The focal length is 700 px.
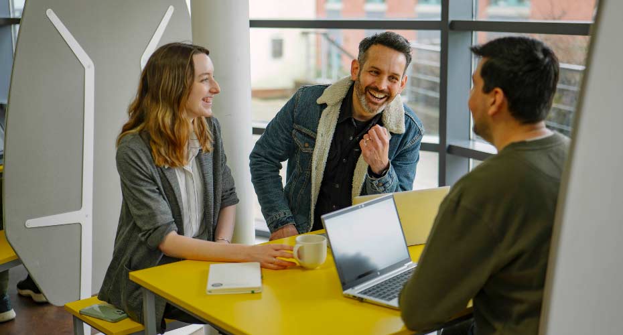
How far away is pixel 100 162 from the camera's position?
10.8ft

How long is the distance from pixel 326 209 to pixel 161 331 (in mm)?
886

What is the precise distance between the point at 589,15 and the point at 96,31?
2330mm

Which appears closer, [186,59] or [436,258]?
[436,258]

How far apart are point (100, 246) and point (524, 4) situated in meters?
2.47

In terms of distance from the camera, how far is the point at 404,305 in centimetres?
157

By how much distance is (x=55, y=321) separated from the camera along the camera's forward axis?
141 inches

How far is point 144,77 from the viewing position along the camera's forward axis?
2414mm

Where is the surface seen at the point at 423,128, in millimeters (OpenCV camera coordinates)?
(446, -154, 2812)

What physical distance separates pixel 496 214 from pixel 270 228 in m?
1.44

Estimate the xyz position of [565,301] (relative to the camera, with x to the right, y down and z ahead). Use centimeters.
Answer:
(50, 26, 137)

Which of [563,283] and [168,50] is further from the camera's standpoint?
[168,50]

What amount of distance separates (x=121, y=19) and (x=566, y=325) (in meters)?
2.59

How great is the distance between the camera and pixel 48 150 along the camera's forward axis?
9.95ft

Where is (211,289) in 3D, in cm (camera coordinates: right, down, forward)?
(-27, 32, 187)

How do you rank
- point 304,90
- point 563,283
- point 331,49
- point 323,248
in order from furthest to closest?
point 331,49 > point 304,90 > point 323,248 > point 563,283

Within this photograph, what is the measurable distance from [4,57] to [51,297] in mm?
2996

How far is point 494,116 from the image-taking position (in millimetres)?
1586

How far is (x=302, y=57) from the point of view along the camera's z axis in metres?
6.18

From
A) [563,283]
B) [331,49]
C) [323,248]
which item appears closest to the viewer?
[563,283]

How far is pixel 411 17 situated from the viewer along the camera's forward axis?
13.2ft

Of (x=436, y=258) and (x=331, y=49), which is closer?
(x=436, y=258)

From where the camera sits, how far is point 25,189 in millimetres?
2971
